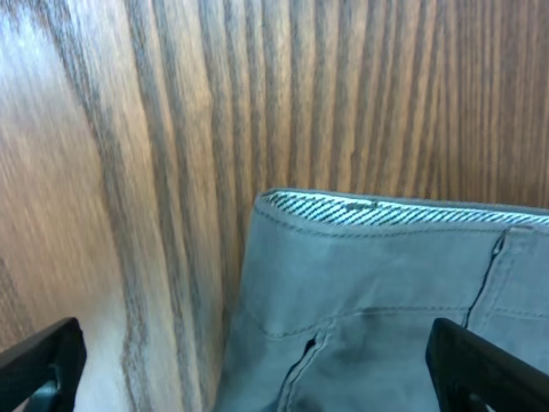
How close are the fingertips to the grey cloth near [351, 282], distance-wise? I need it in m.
roughly 0.05 m

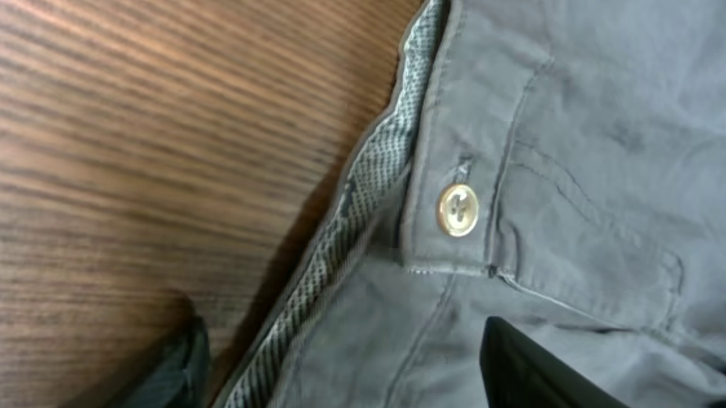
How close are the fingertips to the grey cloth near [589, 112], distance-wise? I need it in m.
roughly 0.14 m

